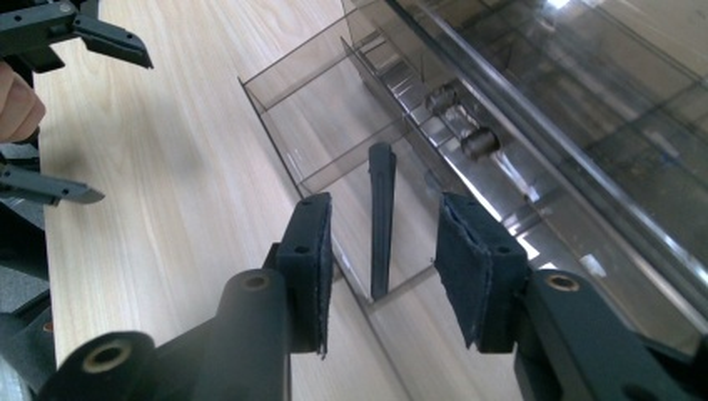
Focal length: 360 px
Camera-to-spot at x=106, y=189 range? (in m) Roughly is fine.

0.28

How much distance separates the camera from the black pen at x=381, y=219? (in m) Roughly is fine.

0.18

At what distance from the camera does the spot at x=434, y=39 appear? (in m) Roughly is fine.

0.14

Quick one: depth of the spot at x=543, y=127? (in m) Roughly is fine.

0.11

From this vantage point, how far off is the spot at x=67, y=129? (in m) Roughly is fine.

0.32

The spot at x=166, y=299 closer than 0.5 m to the lens? Return a boolean.

True

